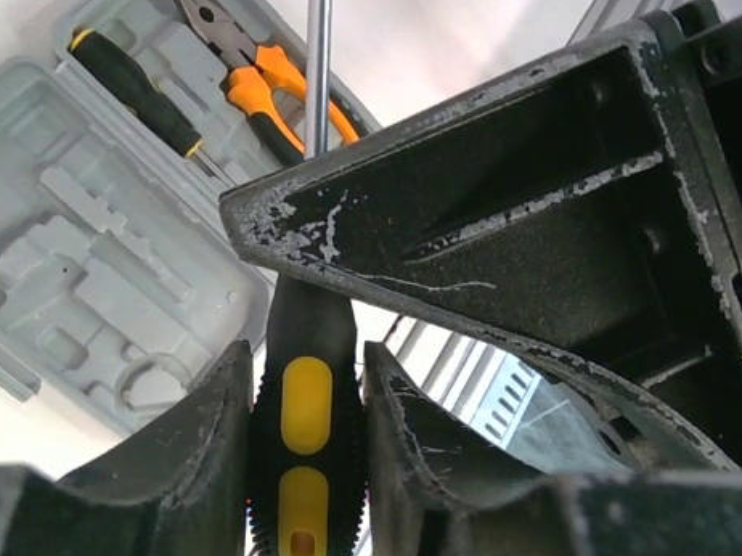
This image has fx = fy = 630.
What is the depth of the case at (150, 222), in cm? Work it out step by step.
Actual size: about 19.3 cm
Edges: (17, 59), (245, 338)
Size in the image = sqrt((245 - 17)^2 + (338 - 59)^2) = 360 px
Distance from the camera = focal length * actual size / size in the image = 630 * 19.3 / 360 = 33.8 cm
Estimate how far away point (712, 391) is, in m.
0.119
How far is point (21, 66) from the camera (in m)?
0.319
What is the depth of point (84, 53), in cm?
32.9
